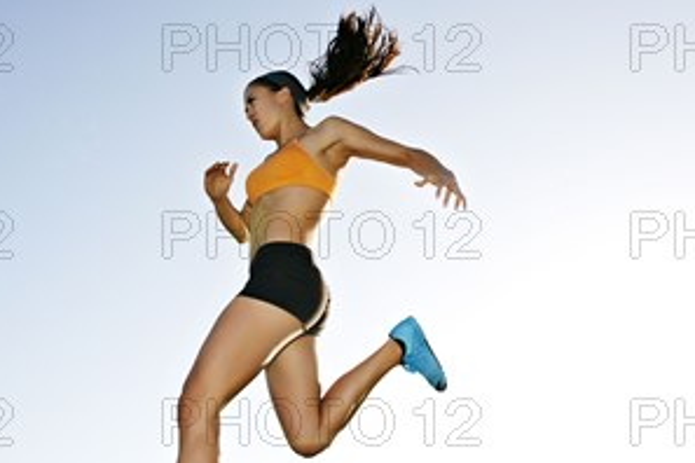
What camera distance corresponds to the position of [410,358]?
641 cm

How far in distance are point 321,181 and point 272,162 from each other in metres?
0.34

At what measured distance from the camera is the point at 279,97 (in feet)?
20.5

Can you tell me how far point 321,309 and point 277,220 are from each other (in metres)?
0.61

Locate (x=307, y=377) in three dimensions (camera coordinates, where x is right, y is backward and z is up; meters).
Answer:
(-0.25, -5.97, -0.94)

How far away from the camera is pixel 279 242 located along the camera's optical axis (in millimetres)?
5628

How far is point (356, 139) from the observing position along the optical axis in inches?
228

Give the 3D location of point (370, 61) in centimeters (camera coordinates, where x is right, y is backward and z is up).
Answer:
(17, -676, 120)

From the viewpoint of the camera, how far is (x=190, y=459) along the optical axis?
5273 millimetres

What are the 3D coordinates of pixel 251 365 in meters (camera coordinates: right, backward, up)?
(-0.55, -5.33, -0.77)

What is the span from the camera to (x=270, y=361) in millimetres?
5607

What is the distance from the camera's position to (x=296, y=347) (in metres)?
5.99

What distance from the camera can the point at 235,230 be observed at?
6450 millimetres

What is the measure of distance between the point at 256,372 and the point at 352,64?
2.48 meters

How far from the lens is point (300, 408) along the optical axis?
592 centimetres
